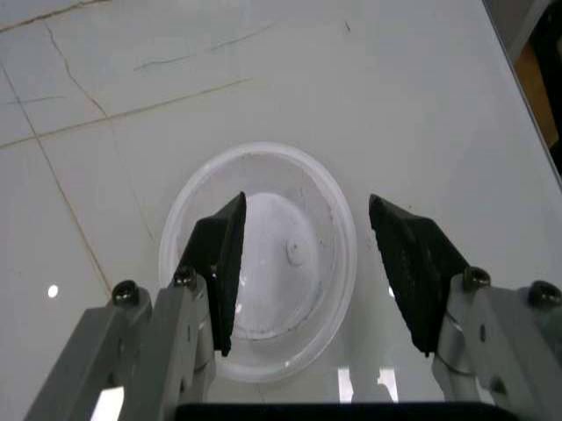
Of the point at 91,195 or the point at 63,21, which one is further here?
the point at 63,21

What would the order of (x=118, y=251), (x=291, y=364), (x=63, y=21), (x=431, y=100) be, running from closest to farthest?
1. (x=291, y=364)
2. (x=118, y=251)
3. (x=431, y=100)
4. (x=63, y=21)

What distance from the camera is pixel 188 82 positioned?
0.219 m

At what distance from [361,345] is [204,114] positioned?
15.3cm

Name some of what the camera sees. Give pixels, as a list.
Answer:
- clear round plastic lid (263,263)

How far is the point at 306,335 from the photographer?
0.465 ft

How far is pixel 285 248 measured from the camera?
160 mm

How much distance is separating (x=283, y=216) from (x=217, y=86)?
10.0 centimetres

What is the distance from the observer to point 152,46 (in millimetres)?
239

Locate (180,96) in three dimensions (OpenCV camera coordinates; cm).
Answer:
(-7.3, -6.5, 21.4)

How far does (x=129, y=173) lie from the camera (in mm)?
188

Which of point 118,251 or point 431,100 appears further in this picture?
point 431,100

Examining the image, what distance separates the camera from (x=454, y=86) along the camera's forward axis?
0.202 m

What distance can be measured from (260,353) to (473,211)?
13.5 cm

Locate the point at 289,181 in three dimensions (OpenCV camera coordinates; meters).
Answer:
(0.007, -0.013, 0.173)

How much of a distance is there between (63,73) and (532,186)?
0.343 m

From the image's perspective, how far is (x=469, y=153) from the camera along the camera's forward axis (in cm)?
17.9

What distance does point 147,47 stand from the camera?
0.239 meters
